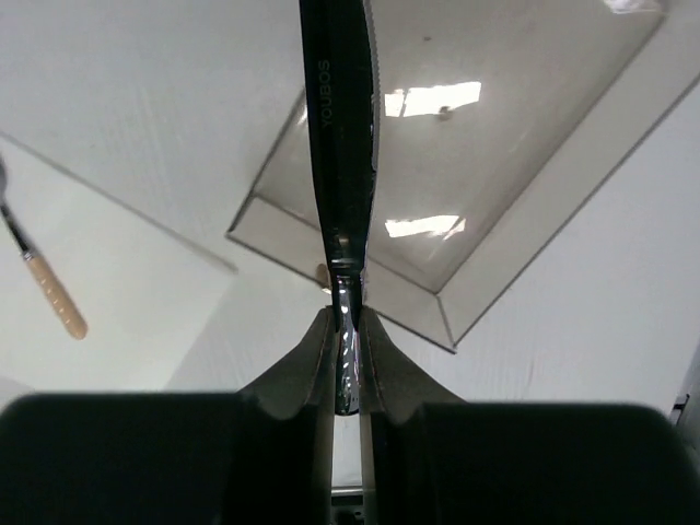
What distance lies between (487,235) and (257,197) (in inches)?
6.46

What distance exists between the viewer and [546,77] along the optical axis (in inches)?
10.04

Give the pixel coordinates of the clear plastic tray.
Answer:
[525, 219]

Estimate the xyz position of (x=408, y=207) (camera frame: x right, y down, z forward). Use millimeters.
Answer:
(40, -42, 295)

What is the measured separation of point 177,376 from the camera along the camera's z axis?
1.203 ft

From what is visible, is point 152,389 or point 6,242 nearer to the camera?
point 6,242

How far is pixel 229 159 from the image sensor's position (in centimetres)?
27.8

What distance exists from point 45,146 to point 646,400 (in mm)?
525

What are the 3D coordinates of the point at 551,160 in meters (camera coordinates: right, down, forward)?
(0.132, -0.071, 0.280)

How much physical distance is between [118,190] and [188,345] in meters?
0.134

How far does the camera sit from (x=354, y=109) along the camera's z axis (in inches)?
4.21

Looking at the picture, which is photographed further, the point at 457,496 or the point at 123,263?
the point at 123,263

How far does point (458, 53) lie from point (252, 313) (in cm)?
23.1

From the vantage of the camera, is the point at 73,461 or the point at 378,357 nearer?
the point at 73,461

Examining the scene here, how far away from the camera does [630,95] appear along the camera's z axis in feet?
0.855

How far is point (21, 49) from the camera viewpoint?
0.246 meters

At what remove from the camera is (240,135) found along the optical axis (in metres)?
0.270

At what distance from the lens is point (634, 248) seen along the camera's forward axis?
0.313m
